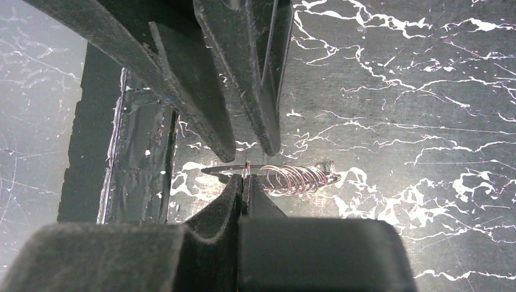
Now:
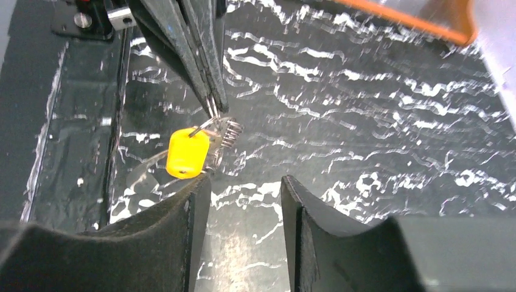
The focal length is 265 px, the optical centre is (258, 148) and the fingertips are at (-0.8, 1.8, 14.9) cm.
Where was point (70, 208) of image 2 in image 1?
[140, 177]
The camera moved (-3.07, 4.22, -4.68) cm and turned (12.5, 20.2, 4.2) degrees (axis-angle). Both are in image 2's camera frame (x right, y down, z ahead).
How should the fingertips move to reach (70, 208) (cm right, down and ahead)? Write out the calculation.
Match in image 1: (140, 177)
Lens distortion: small
With the camera's turn undone = (140, 177) rotated by (-12.5, -20.2, -4.2) degrees = (-8, 272)
Disparity in x = -8 − 70 = -78 px
Pixels from centre = -8 − 258 = -266 px
Depth = (focal length × move right − pixels from centre × move ahead) / disparity = (265 × (-3.07) − (-266) × (-4.68)) / (-78) = (-813.55 − 1244.88) / (-78) = -2058.43 / (-78) = 26.4 cm
Right of the camera ≈ -19.1 cm
Down from the camera ≈ 6.1 cm
Offset = (right, down, depth) − fingertips = (-19.1, 6.1, 26.4) − (-0.8, 1.8, 14.9) = (-18.3, 4.3, 11.5) cm
Would the fingertips close on that exact spot? no
